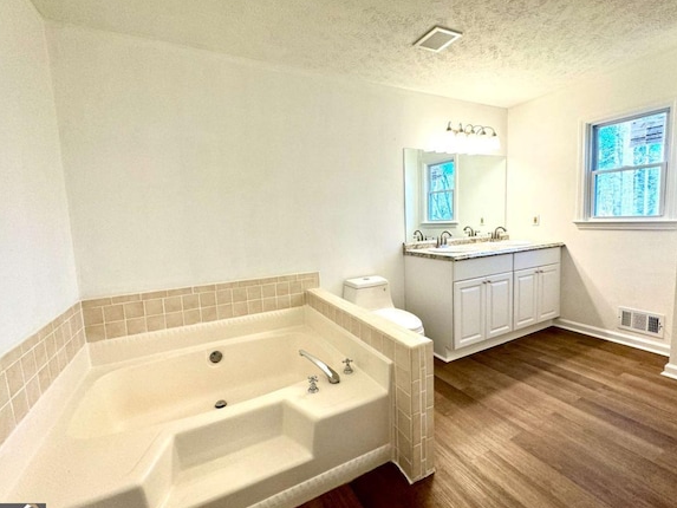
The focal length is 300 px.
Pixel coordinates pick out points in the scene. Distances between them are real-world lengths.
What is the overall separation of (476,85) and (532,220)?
4.95ft

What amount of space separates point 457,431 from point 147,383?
1.84 m

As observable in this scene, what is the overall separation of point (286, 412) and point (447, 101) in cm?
297

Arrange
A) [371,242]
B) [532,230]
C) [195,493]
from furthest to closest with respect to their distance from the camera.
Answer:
1. [532,230]
2. [371,242]
3. [195,493]

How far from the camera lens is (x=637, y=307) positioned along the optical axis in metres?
2.53

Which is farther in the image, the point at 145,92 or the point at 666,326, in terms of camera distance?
the point at 666,326

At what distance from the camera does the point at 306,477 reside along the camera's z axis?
51.4 inches

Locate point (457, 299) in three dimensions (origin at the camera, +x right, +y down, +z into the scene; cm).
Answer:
(94, 35, 237)

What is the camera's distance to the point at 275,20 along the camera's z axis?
165cm

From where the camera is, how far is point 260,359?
2123mm

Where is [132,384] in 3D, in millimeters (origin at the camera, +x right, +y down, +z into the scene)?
(-1216, 770, 1806)

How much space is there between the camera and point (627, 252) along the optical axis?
2.54 metres

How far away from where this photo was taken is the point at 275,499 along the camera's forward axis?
4.11ft

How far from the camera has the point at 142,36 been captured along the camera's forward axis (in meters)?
1.76

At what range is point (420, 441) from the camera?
4.55 feet

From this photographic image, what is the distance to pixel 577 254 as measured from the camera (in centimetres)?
288

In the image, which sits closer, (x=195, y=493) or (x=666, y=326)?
(x=195, y=493)

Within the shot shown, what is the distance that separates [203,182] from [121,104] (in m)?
0.60

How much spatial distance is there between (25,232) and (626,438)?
3.02 meters

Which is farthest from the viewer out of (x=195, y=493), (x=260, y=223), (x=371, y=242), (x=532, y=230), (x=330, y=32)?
(x=532, y=230)

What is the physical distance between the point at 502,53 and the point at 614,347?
2.56 m

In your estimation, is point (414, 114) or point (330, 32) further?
point (414, 114)

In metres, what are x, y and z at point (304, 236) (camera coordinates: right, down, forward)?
(-0.27, -0.14, 2.36)
